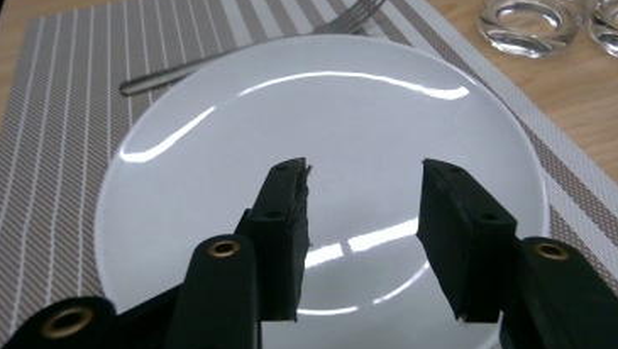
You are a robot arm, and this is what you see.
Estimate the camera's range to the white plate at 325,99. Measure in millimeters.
Approx. 214 millimeters.
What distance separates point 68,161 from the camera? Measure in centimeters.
Approx. 21.1 centimeters.
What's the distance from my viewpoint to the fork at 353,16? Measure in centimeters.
Approx. 27.1 centimeters.
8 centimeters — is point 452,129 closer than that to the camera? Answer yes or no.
No.
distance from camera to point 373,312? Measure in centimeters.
Approx. 14.3 centimeters.
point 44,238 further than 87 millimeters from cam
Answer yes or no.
Yes.
